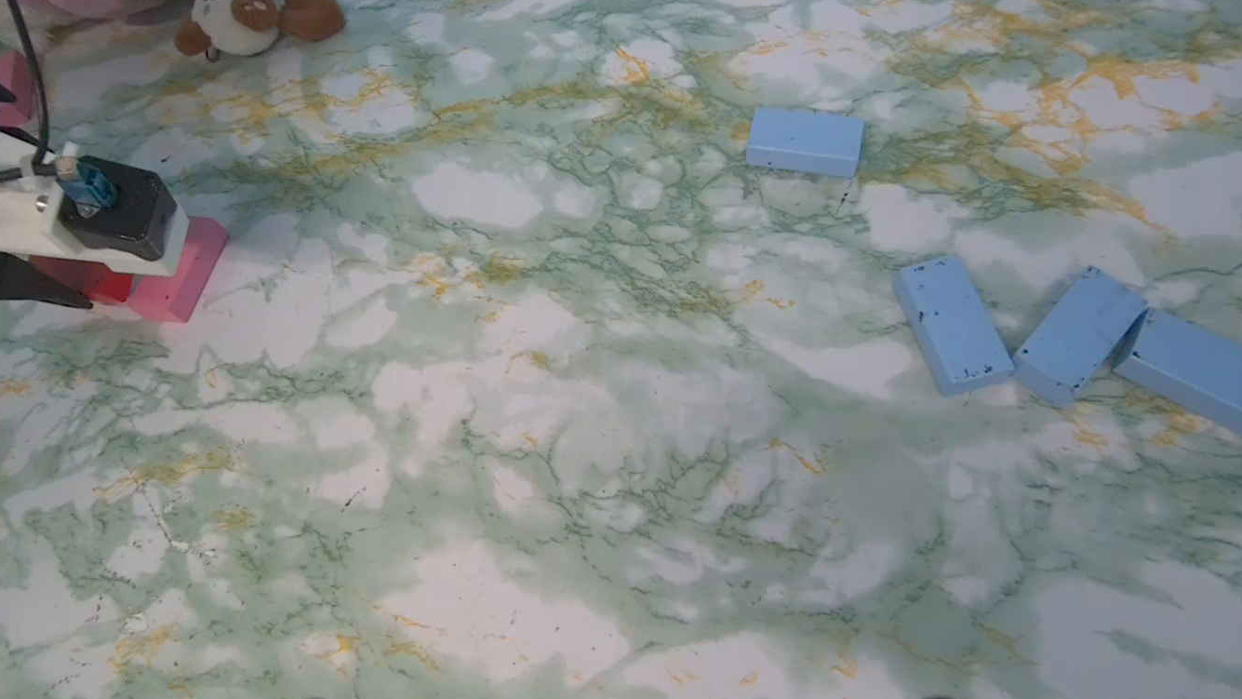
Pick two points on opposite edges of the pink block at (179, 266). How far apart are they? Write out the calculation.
Physical span ≈ 6.4 cm
Edge pixels: (153, 319), (204, 219)
Span in pixels = √((204 - 153)² + (319 - 219)²) = 112 px
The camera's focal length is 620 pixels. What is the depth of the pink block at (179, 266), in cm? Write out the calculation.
Distance from the camera = focal length · physical span / span in pixels = 620 · 6.4 / 112 = 35.4 cm
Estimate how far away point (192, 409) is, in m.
0.333
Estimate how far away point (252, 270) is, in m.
0.368
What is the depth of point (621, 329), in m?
0.324
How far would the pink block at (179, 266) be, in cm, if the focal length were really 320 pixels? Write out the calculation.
Distance from the camera = focal length · physical span / span in pixels = 320 · 6.4 / 112 = 18.3 cm
